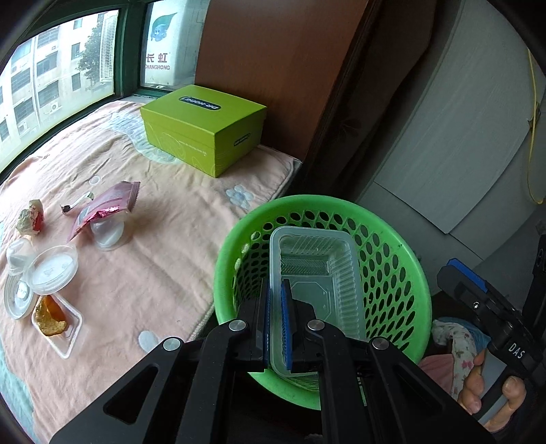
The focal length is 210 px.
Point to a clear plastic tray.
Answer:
(317, 273)

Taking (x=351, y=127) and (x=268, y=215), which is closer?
(x=268, y=215)

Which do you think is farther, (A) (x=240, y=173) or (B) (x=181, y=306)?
(A) (x=240, y=173)

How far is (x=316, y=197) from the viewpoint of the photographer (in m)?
0.291

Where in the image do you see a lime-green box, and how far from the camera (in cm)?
[205,126], 26.5 cm

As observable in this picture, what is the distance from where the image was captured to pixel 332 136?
64.5 cm

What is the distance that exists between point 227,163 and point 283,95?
6.67 inches

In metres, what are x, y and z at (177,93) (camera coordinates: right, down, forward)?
(-0.194, -0.285, 0.329)

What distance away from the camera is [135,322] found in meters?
0.173

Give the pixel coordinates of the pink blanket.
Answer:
[163, 246]

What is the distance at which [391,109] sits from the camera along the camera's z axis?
51.7 cm

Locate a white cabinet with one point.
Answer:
[461,136]

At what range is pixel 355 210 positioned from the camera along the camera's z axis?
0.969 ft

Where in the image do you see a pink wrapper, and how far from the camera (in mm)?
[105, 208], 191 mm

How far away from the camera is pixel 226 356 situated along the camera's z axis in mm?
61

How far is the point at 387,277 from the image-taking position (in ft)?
0.944

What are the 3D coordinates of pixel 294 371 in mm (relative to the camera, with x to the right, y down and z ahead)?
(8, 51, 65)

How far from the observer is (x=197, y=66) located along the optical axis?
332mm

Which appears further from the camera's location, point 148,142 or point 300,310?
point 148,142

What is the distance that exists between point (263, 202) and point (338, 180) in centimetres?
56.1

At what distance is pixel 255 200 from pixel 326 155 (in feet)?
1.648

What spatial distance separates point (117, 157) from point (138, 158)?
57 mm

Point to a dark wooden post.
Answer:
(341, 112)
